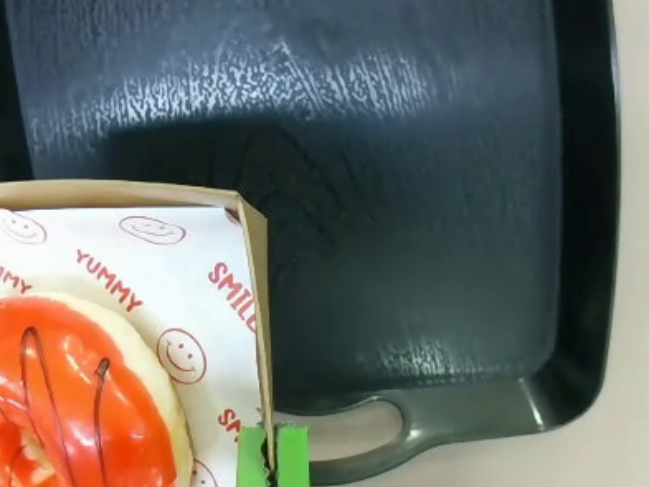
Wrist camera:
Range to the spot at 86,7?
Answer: 24.3 centimetres or so.
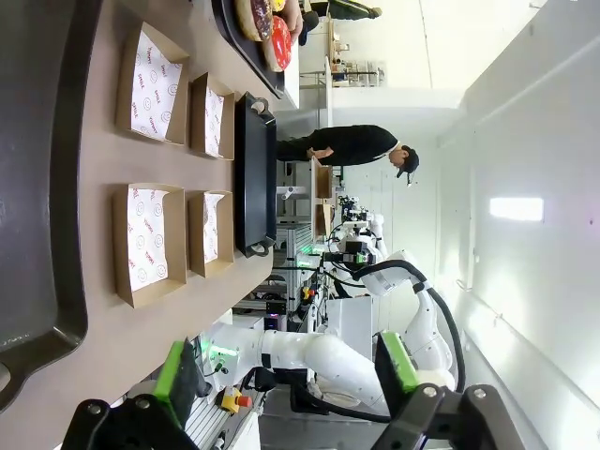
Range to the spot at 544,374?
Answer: 195.1 centimetres or so.
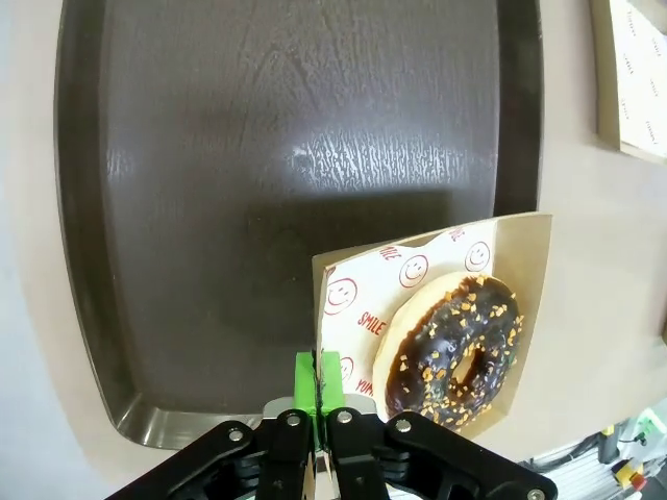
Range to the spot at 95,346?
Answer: 20.7 centimetres or so.
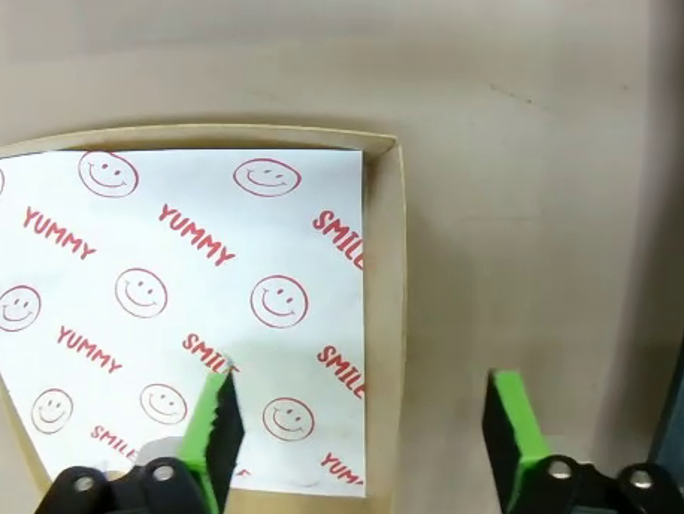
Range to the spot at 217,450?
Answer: 11.7 centimetres or so.
